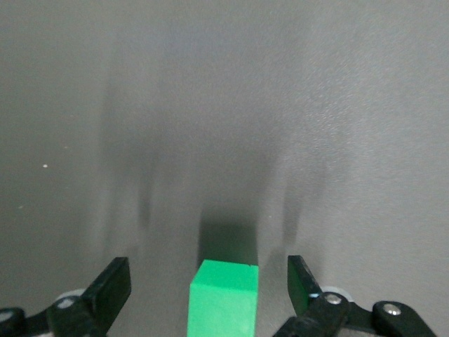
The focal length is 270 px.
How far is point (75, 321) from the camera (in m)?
0.089
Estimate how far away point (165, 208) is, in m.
0.174
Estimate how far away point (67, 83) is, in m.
0.177
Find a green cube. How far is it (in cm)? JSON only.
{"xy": [223, 287], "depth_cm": 13.9}
